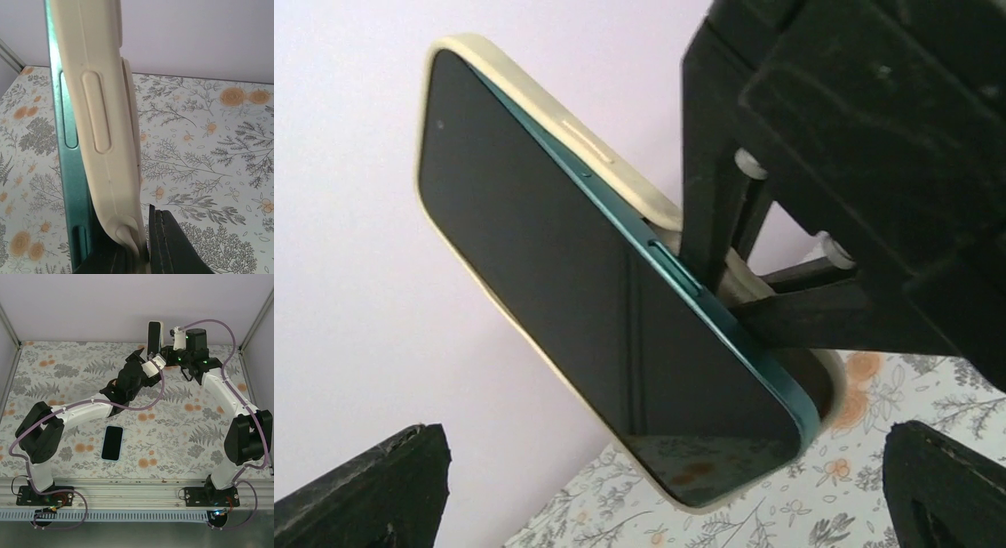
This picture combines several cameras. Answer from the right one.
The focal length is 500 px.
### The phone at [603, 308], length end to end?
14.6 centimetres

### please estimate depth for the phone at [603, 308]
13.7 centimetres

